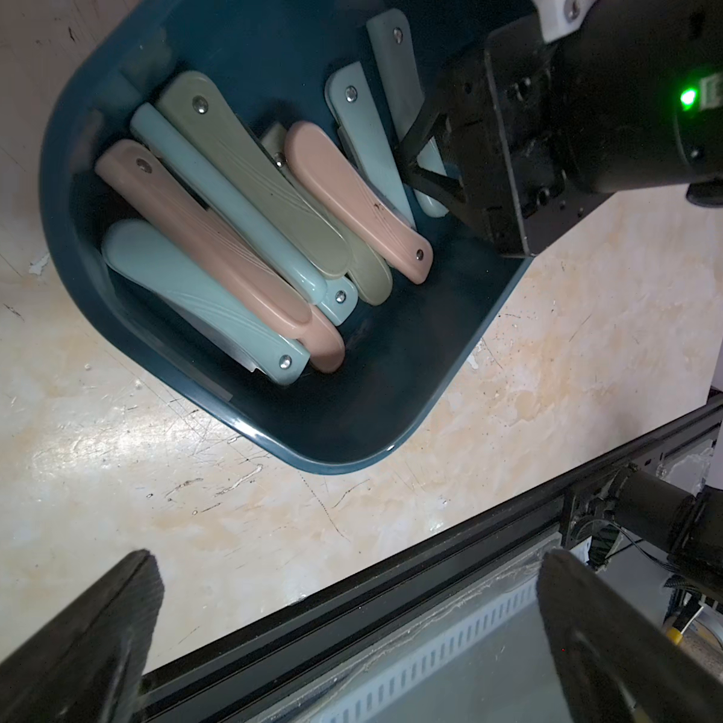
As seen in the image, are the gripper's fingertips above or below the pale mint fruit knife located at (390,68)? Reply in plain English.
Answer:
The gripper's fingertips appear below the pale mint fruit knife located at (390,68) in the image.
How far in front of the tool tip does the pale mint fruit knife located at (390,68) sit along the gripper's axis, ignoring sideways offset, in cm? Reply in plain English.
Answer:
In the pointing direction, the distance still to close between the jaws and the pale mint fruit knife located at (390,68) is 16.4 centimetres.
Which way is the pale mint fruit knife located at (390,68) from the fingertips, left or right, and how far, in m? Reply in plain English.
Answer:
To line the gripper up with the pale mint fruit knife located at (390,68), it needs to move 0.023 metres to the right.
